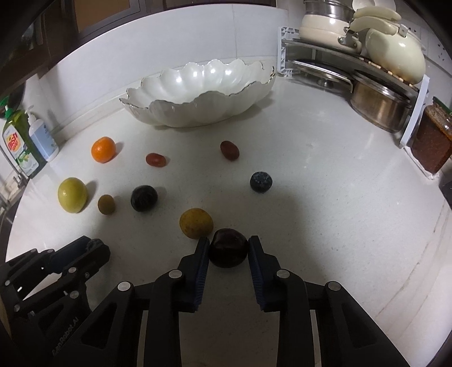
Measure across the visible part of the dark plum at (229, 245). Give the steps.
Physical size ~ 2.8 cm
Opposite edges: (222, 267), (235, 229)
Size in the image = sqrt((235 - 222)**2 + (267 - 229)**2) = 40 px
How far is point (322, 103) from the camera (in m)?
0.30
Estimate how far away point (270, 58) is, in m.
0.42
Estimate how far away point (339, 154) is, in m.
0.20
